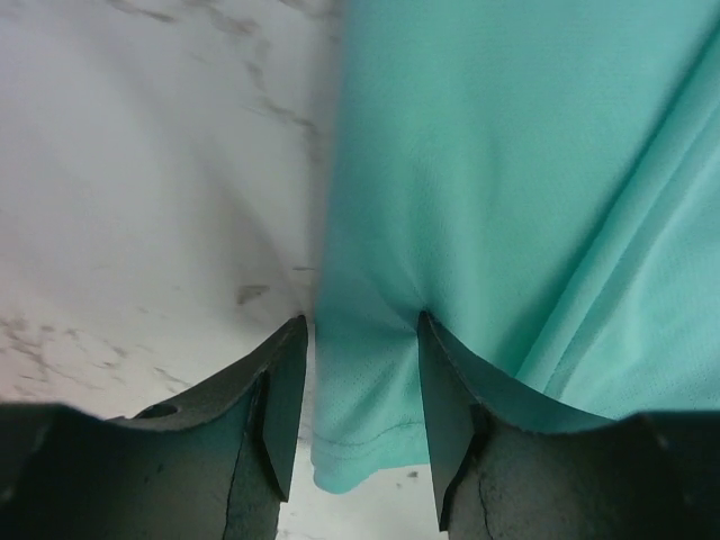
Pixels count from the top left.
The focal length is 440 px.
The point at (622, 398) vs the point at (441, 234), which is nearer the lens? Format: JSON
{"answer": "point at (441, 234)"}
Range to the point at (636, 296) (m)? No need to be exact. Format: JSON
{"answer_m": 0.15}
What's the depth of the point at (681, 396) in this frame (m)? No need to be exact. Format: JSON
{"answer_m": 0.18}
